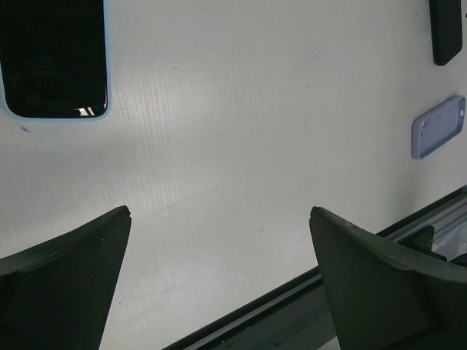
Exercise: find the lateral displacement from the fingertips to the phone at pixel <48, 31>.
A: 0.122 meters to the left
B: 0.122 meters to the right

A

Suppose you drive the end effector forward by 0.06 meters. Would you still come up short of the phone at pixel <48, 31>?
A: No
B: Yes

B

